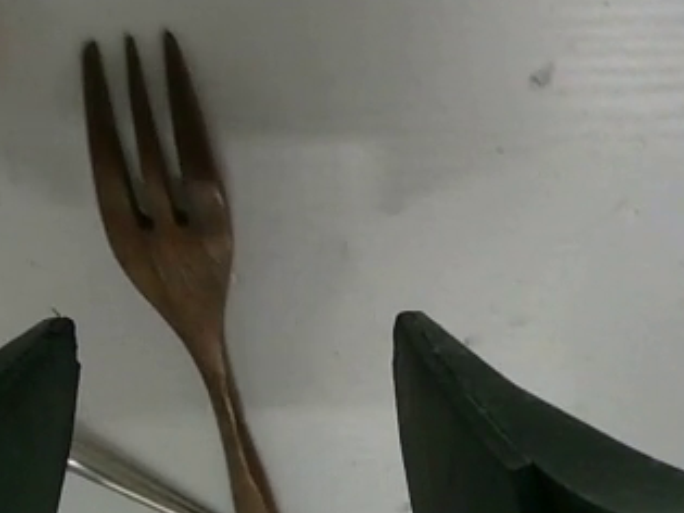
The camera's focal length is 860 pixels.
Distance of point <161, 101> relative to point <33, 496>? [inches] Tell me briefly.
Best guess: 2.7 inches.

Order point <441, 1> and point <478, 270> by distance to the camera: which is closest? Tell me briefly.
Point <441, 1> is nearer the lens.

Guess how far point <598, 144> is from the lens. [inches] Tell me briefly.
It's 6.3 inches away.

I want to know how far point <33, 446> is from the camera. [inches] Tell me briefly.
Depth: 4.6 inches.

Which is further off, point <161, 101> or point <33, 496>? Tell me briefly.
Point <161, 101> is more distant.

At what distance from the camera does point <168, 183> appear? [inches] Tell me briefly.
6.2 inches or so.

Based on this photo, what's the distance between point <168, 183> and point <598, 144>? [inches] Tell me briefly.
I'd say 3.1 inches.

